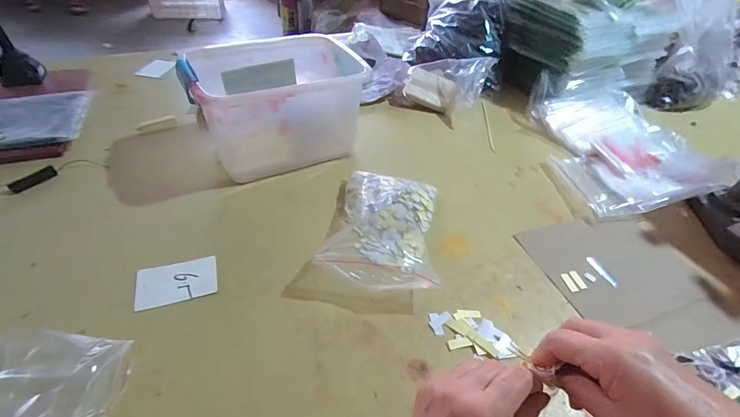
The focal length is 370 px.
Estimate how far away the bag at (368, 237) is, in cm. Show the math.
Edge pixels: (313, 259), (428, 259)
Physical size ~ 16.7 cm
Size in pixels = 428 - 313 = 115 px
Depth = focal length * physical size / size in pixels = 370 * 16.7 / 115 = 53.7 cm
